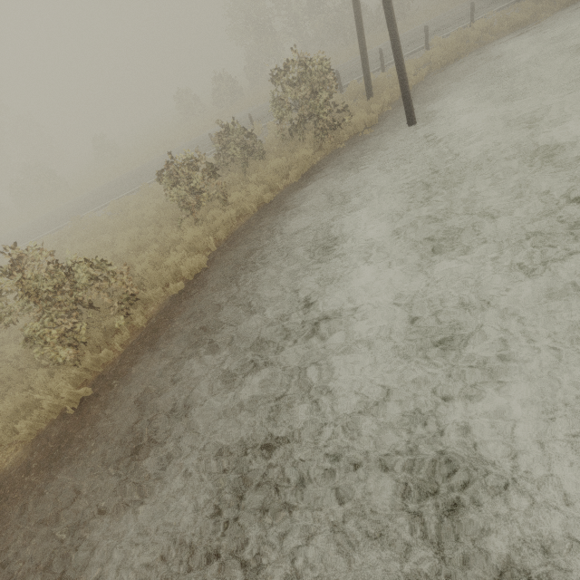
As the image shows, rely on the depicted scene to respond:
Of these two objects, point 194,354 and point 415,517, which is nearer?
point 415,517

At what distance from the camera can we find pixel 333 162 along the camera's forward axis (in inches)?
399

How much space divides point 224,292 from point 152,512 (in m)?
4.27

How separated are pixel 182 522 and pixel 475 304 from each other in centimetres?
515

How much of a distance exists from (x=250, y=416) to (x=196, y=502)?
1250mm

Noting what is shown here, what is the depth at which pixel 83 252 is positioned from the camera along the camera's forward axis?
35.9 feet

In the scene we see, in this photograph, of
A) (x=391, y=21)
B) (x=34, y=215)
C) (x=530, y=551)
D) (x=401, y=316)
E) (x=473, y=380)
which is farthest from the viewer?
(x=34, y=215)

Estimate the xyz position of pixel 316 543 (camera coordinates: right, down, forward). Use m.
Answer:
(0.29, 2.77, 3.17)

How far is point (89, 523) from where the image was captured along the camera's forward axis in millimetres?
4156

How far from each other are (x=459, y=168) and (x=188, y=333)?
7.69 meters

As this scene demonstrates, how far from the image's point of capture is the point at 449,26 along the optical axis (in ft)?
50.9

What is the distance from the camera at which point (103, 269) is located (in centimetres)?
688

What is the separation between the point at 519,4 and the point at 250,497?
24.6 meters

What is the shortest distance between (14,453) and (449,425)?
772 centimetres

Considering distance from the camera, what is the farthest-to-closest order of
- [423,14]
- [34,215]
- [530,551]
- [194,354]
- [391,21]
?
[34,215]
[423,14]
[391,21]
[194,354]
[530,551]

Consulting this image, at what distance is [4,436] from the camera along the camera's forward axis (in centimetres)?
570

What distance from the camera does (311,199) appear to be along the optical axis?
8.80 meters

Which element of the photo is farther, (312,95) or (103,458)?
(312,95)

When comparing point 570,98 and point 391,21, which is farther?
point 391,21

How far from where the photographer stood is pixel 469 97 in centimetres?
997

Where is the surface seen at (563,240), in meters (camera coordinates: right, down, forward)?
(4.50, -0.81, 4.78)

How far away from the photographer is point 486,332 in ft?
13.6

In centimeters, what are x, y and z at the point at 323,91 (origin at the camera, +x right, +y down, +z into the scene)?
(115, -689, 1005)
